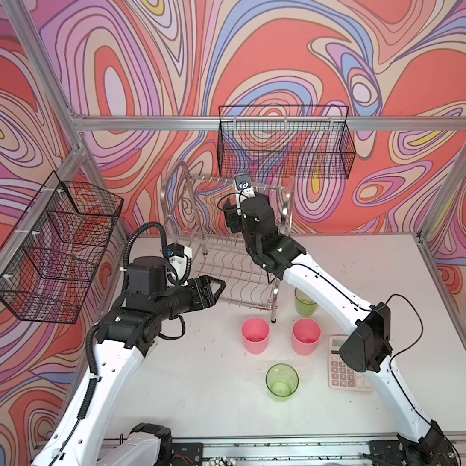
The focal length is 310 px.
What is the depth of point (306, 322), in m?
0.879
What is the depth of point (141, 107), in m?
0.907
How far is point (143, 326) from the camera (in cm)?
50.1
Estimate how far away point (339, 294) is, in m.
0.603
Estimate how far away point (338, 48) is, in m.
0.820
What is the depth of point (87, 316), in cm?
101.1
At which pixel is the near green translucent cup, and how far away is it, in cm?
(282, 379), 86.0 cm
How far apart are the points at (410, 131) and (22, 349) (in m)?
1.219
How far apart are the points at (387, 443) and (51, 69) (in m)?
1.266
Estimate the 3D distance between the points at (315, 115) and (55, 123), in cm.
73.8
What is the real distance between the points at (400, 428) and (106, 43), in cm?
113.8
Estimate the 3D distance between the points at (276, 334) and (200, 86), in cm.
75.2
